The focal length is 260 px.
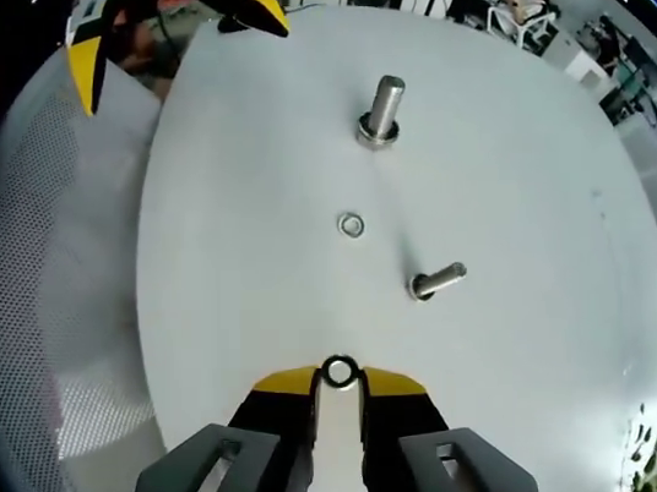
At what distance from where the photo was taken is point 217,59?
254 millimetres

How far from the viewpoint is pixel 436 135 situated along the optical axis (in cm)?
22.4

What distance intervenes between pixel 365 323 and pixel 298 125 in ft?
0.58

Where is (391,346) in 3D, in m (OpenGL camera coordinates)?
(0.043, -0.068, -0.162)

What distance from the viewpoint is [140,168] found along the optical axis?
205mm

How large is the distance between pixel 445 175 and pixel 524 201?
0.10 m

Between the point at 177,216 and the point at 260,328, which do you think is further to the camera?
the point at 177,216

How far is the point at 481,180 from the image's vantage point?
8.31 inches

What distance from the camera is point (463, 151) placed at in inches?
8.70

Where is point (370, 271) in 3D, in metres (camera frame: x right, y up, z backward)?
(0.029, -0.017, -0.178)

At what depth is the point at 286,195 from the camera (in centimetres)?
19.2

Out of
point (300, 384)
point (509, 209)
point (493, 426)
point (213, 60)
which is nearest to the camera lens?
point (300, 384)

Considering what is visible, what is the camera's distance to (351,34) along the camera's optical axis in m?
0.28

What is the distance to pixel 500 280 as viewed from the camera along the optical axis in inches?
7.15

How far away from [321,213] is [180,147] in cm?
15.2

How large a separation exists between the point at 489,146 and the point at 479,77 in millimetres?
159

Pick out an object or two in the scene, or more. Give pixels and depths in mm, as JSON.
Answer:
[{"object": "large bolt", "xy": [383, 110], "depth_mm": 174}, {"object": "washer", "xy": [340, 370], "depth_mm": 125}]

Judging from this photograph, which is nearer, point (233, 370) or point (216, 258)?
point (233, 370)
